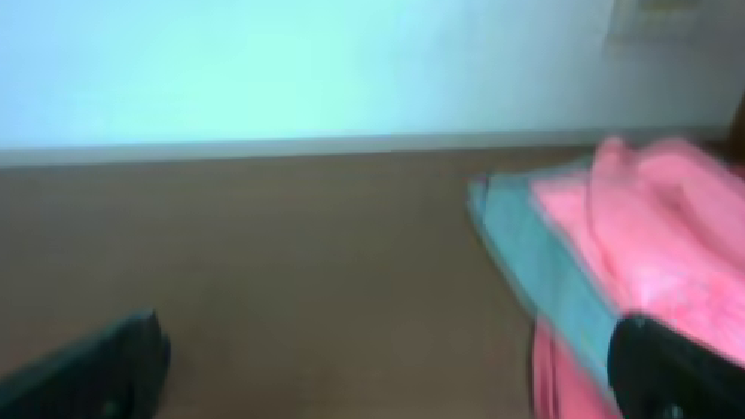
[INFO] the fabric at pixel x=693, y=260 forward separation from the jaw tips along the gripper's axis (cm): 26.2
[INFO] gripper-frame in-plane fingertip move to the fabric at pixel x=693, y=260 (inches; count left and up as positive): (-10.1, -6.9)
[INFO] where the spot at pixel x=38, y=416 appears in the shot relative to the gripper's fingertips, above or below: below
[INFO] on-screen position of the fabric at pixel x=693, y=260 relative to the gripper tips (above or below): above
